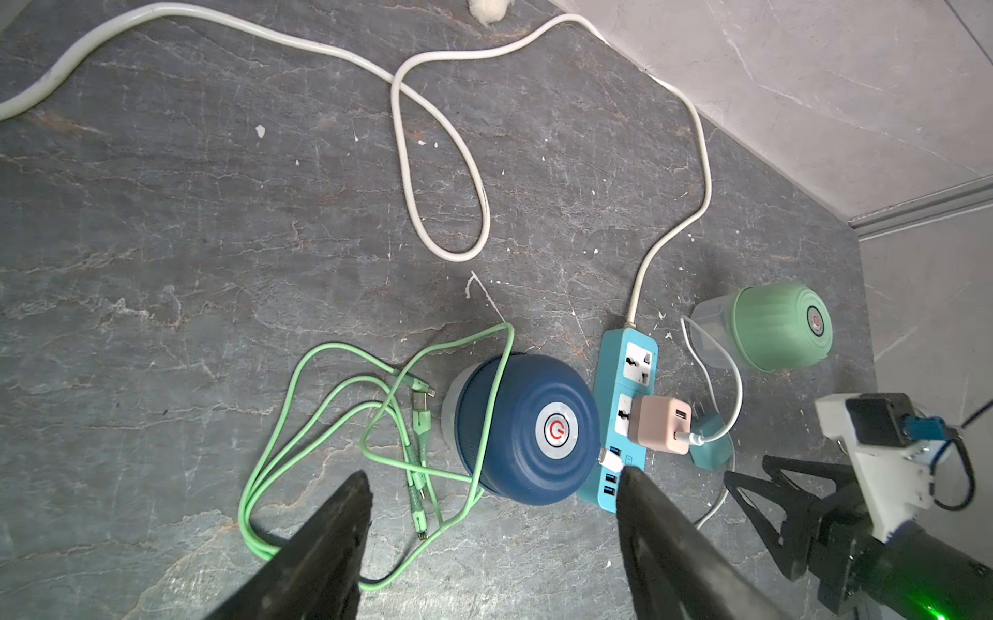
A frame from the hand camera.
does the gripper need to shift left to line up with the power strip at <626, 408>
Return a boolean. false
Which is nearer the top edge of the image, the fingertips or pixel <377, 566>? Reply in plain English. The fingertips are closer to the top edge than pixel <377, 566>.
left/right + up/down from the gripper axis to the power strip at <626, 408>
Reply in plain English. Move 0.125 m right and 0.151 m down.
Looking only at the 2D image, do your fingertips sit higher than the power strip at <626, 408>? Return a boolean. False.
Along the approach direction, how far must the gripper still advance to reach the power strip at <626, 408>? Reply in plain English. The power strip at <626, 408> is 0.187 m ahead.
